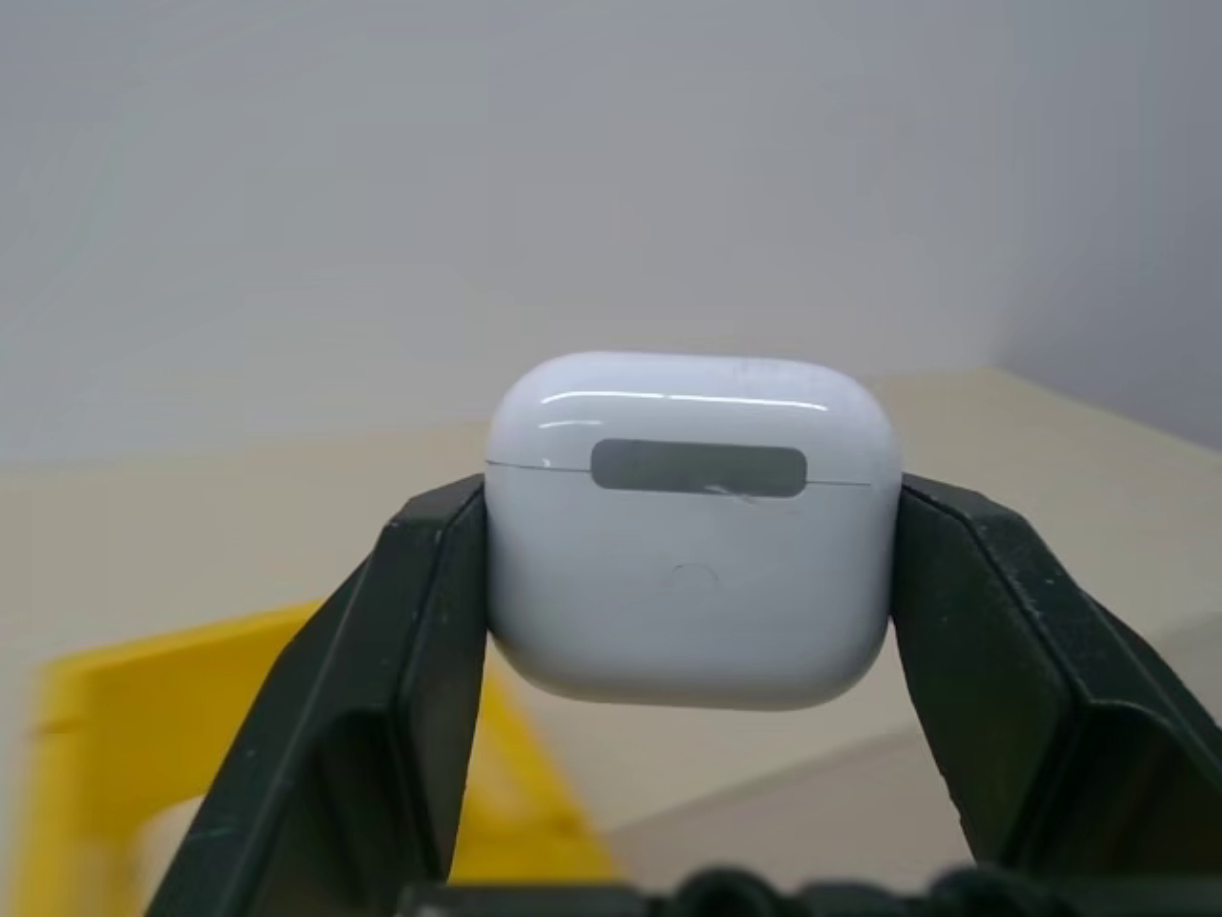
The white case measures 47 mm across.
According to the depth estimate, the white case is 86 mm from the camera.
